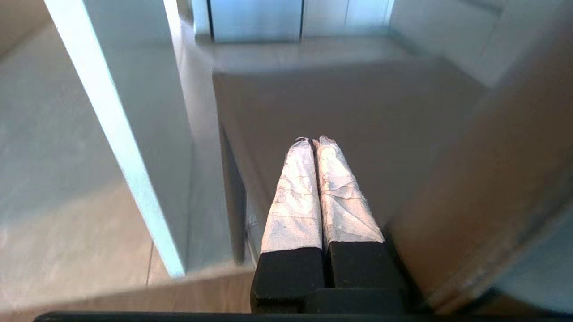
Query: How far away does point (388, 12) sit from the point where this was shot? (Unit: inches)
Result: 91.6 inches.
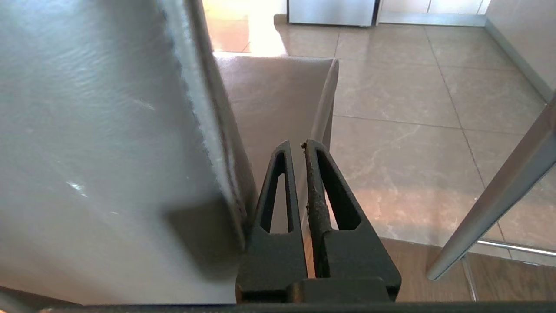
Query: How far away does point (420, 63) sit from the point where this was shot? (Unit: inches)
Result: 67.5 inches.
